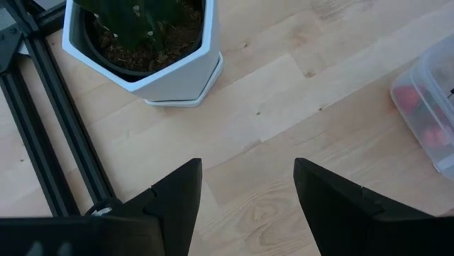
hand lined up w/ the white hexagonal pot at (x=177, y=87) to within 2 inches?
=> no
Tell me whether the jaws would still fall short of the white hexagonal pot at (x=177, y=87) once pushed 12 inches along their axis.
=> no
